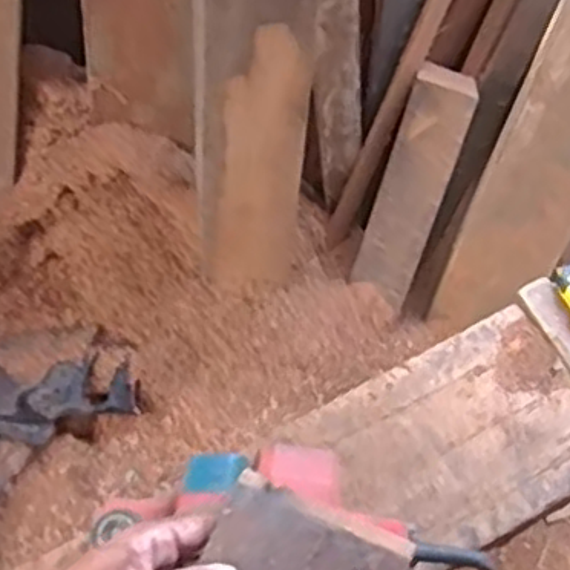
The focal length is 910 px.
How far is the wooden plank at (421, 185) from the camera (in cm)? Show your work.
Edge pixels: (453, 71), (377, 288)
Actual size ≈ 30.8 cm
Apparent size = √((453 − 377)² + (288 − 71)²) = 230 px
Depth = focal length × actual size / apparent size = 910 × 30.8 / 230 = 121.9 cm
